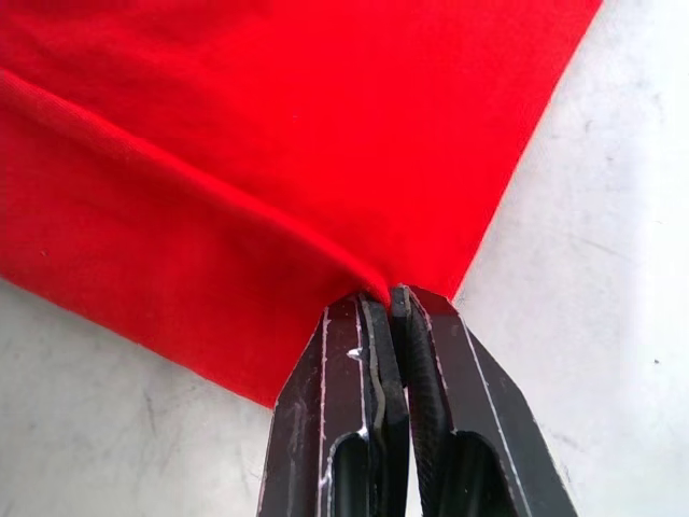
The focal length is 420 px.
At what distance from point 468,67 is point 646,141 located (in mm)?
61

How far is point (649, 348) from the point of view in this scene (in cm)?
11.8

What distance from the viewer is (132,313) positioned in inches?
4.09

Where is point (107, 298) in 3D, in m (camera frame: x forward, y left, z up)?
(0.103, 0.059, -0.011)

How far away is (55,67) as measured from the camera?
0.325ft

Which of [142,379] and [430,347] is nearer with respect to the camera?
[430,347]

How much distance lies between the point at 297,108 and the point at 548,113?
0.076 metres

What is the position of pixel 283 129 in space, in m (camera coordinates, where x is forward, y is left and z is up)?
(0.108, 0.016, 0.032)

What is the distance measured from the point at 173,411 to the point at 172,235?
44mm

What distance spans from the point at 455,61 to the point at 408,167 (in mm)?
36

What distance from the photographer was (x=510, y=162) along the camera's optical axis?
0.399 ft

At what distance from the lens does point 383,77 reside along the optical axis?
117 millimetres

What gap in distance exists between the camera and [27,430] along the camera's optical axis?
0.330ft

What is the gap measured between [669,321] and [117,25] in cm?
16.9

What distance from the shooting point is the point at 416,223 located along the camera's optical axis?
0.358 feet

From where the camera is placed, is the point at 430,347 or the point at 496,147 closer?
the point at 430,347

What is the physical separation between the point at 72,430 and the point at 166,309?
37 millimetres

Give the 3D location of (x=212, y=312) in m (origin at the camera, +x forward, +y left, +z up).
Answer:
(0.104, 0.033, -0.014)

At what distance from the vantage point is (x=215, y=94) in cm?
10.5

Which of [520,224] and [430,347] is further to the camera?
[520,224]

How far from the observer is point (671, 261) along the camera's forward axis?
124 millimetres
